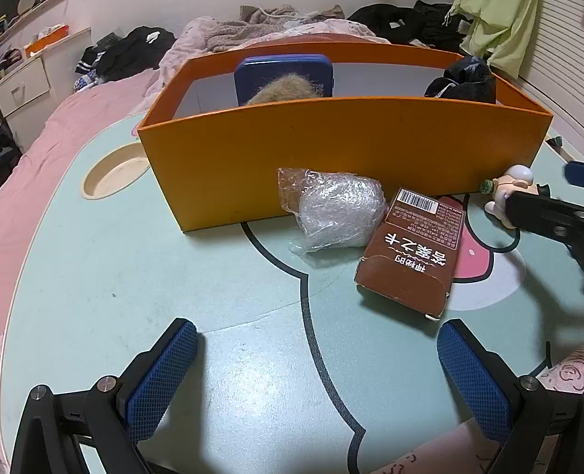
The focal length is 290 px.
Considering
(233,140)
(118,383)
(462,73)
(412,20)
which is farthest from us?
(412,20)

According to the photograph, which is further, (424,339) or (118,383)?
(424,339)

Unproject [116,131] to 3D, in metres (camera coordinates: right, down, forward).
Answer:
(-0.200, -0.119, 0.263)

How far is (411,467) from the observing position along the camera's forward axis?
0.07 metres

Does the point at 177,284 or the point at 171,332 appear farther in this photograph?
the point at 177,284

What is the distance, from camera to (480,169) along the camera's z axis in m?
0.14

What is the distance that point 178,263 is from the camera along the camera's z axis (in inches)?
5.57

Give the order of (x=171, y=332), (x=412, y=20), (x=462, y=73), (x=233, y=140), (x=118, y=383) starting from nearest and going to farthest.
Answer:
1. (x=118, y=383)
2. (x=171, y=332)
3. (x=233, y=140)
4. (x=462, y=73)
5. (x=412, y=20)

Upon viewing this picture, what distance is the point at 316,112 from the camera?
110mm

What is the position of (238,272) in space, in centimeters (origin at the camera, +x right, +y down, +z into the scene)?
(-2.6, 1.7, 13.6)

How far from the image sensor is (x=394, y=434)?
8.3 centimetres

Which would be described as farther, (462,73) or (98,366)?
(462,73)

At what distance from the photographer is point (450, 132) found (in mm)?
122

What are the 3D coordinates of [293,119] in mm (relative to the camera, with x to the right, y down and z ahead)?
(0, -49, 112)

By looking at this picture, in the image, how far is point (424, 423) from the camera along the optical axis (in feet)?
0.28

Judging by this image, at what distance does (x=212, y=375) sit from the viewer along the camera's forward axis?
0.10m

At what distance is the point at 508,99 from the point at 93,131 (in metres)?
0.83

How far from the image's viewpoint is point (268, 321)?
4.68 inches

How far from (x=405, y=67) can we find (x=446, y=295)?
0.676 ft

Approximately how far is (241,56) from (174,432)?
24.1 centimetres

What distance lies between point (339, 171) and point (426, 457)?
0.13 m

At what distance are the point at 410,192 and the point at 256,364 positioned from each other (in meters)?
0.11

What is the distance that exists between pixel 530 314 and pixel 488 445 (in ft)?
0.25
